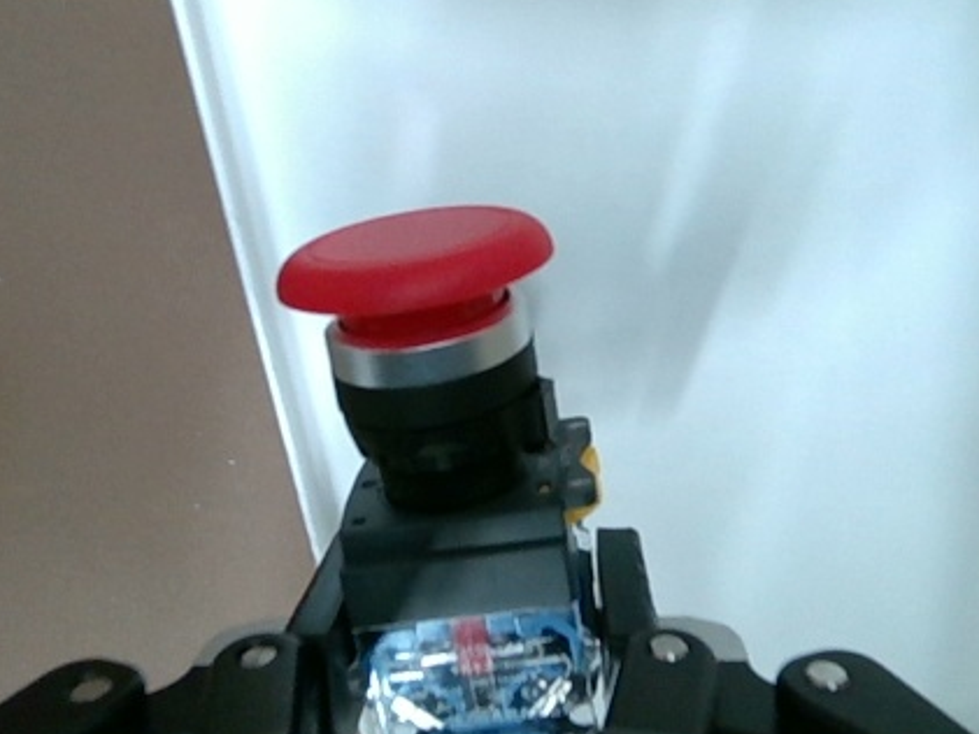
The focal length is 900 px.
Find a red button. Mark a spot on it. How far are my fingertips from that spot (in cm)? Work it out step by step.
Where the fingertips would meet: at (485, 574), depth ≈ 16.4 cm
Red button: at (408, 279), depth ≈ 12.6 cm
Ahead = object depth - fingertip depth = 12.6 - 16.4 = -3.8 cm
Right of the fingertips ≈ -0.8 cm
Down from the fingertips ≈ -5.5 cm
Straight-line distance = sqrt(ahead^2 + right^2 + down^2) = sqrt((-3.8)^2 + (-0.8)^2 + (-5.5)^2) = 6.7 cm
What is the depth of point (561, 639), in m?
0.131
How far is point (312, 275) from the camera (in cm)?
13.0
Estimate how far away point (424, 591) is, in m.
0.128
